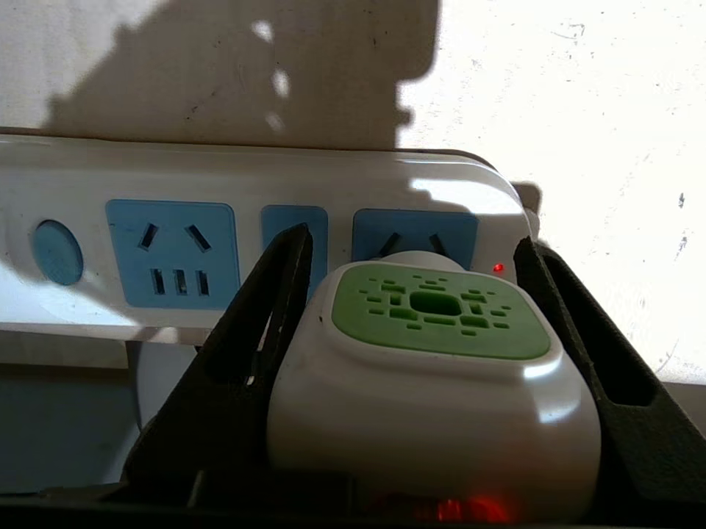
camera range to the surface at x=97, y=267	13.9 cm.
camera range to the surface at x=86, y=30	13.3 cm.
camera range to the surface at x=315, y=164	12.9 cm.
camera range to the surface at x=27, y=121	14.7 cm.
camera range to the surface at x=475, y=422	6.6 cm.
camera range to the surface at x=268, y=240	13.3 cm.
